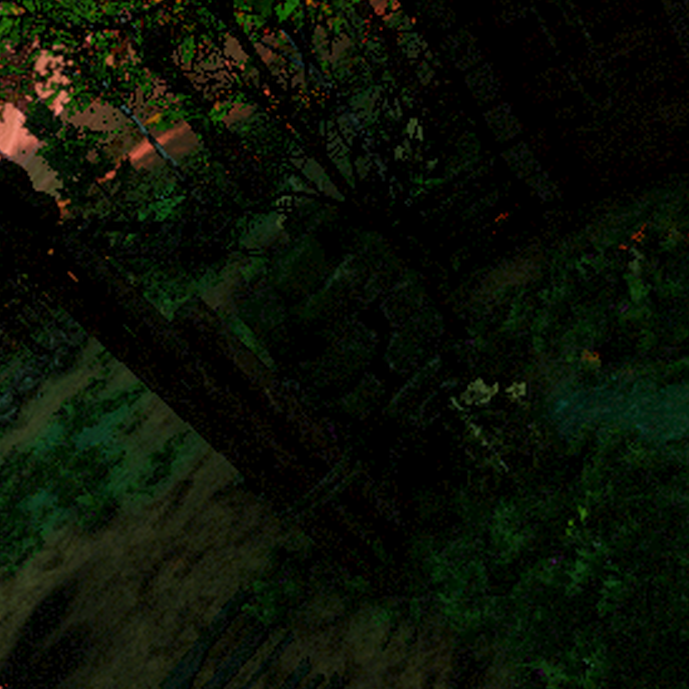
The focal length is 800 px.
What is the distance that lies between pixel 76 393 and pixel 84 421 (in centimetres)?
133

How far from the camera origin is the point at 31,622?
9325mm

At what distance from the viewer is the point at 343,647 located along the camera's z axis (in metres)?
5.50

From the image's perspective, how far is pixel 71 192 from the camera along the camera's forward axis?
2211cm

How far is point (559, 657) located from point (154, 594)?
513 cm

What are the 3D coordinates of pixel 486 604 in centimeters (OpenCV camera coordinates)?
(87, 161, 470)

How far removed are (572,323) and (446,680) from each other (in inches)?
131

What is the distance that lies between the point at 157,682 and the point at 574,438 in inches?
163

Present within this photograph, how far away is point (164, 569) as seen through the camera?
8.21m

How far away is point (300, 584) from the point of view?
6.34 m

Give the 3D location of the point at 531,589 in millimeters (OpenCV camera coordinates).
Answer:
(1087, 1437, 4440)

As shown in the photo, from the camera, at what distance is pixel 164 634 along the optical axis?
285 inches

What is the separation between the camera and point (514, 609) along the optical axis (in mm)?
4423

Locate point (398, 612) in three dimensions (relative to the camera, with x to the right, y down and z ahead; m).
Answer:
(0.37, 1.87, 5.34)

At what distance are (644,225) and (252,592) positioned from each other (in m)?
4.60

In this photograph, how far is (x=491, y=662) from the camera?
444cm

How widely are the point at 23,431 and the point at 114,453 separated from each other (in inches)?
176

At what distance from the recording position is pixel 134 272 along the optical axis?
58.8 feet
